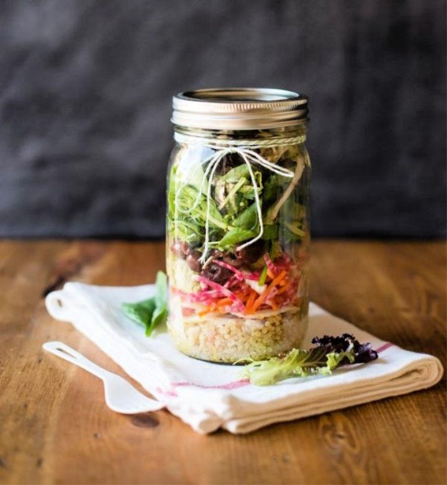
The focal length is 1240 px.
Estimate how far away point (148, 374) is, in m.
0.798
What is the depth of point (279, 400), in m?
0.743
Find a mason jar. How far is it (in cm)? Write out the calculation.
Pixel: (239, 224)
Endpoints: (233, 362), (241, 90)
Apparent span = √((241 - 233)² + (362 - 90)²) = 272 px
Actual span ≈ 17.6 cm
Depth = focal length × actual span / apparent span = 1240 × 17.6 / 272 = 80.2 cm
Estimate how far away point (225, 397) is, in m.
0.732
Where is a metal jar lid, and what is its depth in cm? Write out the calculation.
Pixel: (238, 108)
Endpoints: (174, 108), (307, 107)
Apparent span = √((307 - 174)² + (108 - 107)²) = 133 px
Actual span ≈ 8.4 cm
Depth = focal length × actual span / apparent span = 1240 × 8.4 / 133 = 78.3 cm
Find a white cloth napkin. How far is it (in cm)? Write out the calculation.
Pixel: (223, 382)
Endpoints: (49, 310), (431, 385)
Apparent span = √((431 - 49)² + (385 - 310)²) = 389 px
Actual span ≈ 24.8 cm
Depth = focal length × actual span / apparent span = 1240 × 24.8 / 389 = 79.1 cm
